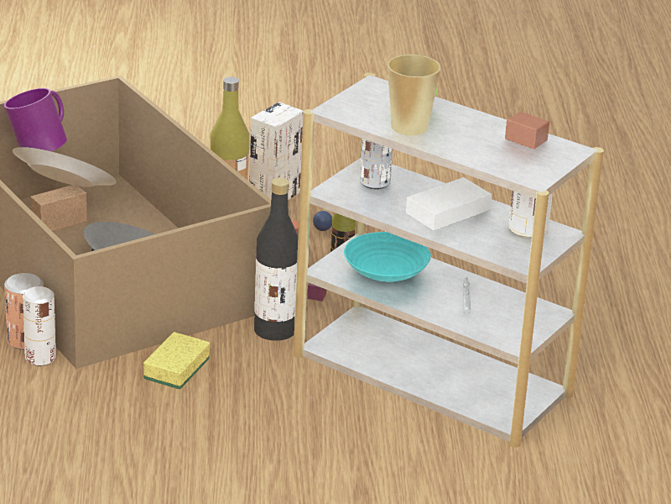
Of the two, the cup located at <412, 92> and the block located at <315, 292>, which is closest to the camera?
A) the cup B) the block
A)
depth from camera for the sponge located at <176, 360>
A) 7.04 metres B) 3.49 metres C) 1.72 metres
B)
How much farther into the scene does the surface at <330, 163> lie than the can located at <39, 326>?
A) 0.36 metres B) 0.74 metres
B)
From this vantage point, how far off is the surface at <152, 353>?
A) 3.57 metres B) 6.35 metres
A)
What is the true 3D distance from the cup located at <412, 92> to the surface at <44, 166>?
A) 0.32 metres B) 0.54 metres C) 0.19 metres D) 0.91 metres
D)
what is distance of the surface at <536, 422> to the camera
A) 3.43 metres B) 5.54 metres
A)
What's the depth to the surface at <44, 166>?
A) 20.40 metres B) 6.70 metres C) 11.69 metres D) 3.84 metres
D)
